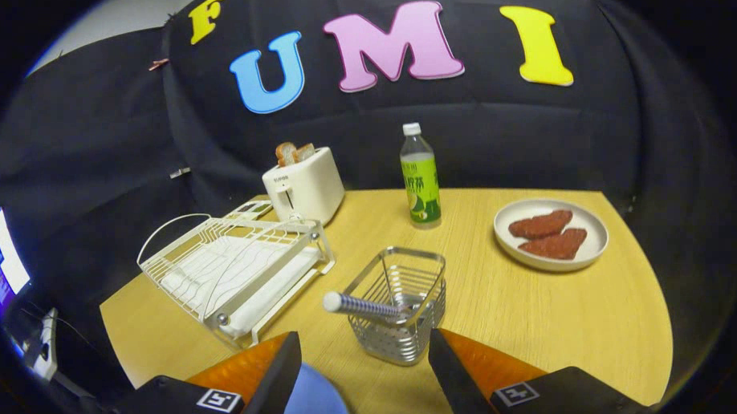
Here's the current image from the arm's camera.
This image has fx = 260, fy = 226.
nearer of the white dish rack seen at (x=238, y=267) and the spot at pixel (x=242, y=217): white dish rack seen at (x=238, y=267)
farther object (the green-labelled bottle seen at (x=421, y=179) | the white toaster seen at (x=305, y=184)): white toaster
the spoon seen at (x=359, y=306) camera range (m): 0.17
